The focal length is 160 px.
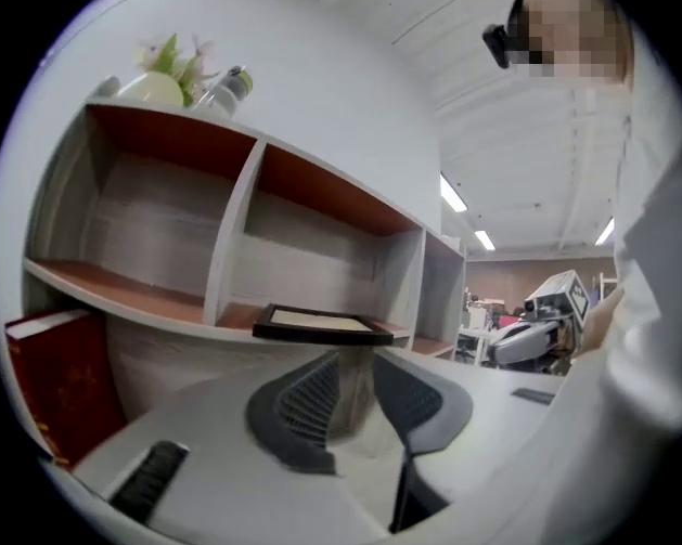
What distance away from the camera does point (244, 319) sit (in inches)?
6.97

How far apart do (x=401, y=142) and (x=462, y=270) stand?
488 millimetres

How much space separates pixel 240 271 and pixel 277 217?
0.115 metres

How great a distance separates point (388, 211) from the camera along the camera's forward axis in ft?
0.883

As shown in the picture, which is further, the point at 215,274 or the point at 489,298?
the point at 489,298

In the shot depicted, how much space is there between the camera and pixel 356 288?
0.374 metres

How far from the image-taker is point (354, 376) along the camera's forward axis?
346mm

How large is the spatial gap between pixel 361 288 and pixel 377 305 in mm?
54

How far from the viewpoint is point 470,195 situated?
6.871 ft

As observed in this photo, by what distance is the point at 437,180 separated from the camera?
1.973ft

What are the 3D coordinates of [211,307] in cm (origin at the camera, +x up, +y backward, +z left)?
(-3.2, -12.6, 11.8)

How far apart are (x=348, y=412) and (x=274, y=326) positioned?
375 millimetres

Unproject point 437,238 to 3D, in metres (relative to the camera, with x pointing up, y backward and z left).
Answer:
(0.078, -0.339, -0.222)

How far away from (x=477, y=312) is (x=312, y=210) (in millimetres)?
2709

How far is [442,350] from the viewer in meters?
0.360

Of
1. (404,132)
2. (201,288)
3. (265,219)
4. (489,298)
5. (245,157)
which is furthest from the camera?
(489,298)

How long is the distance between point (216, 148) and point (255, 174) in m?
0.073

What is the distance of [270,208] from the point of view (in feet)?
0.881

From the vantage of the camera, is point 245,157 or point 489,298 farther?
point 489,298

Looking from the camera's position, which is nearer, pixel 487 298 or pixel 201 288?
pixel 201 288

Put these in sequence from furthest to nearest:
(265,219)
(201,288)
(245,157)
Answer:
(265,219), (201,288), (245,157)

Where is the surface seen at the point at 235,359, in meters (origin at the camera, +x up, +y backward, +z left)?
(-0.149, -0.235, 0.181)

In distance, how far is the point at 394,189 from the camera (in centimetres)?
44.1
